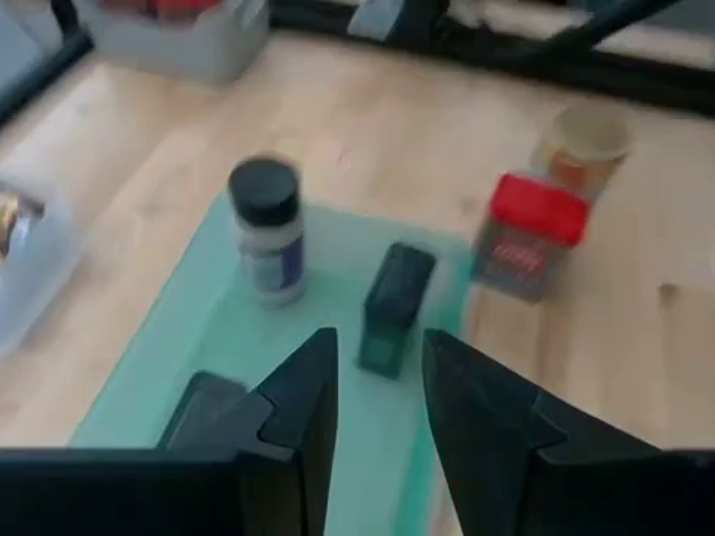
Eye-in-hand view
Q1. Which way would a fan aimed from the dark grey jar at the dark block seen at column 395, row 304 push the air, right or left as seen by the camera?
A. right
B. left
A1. A

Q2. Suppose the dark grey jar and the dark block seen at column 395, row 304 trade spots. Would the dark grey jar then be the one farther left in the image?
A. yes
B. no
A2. B

